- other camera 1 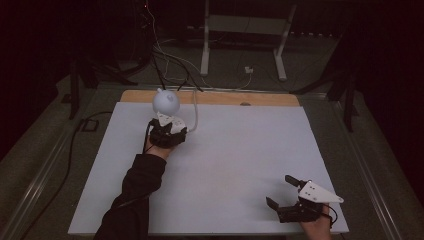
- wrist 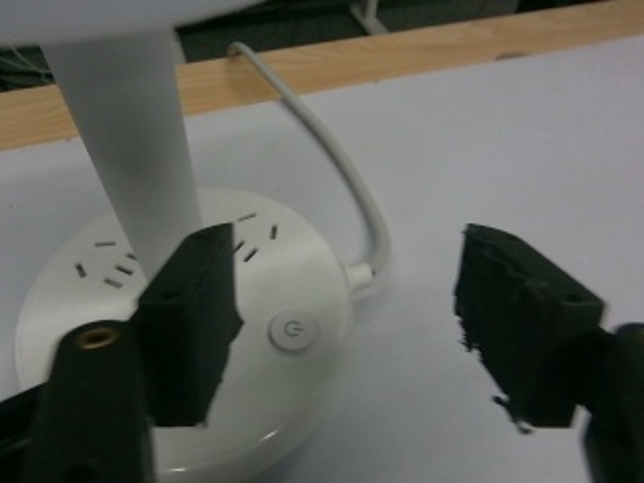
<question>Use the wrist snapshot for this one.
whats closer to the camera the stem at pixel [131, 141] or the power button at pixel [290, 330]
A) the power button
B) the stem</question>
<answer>B) the stem</answer>
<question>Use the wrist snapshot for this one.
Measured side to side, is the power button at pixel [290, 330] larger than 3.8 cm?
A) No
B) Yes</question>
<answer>A) No</answer>
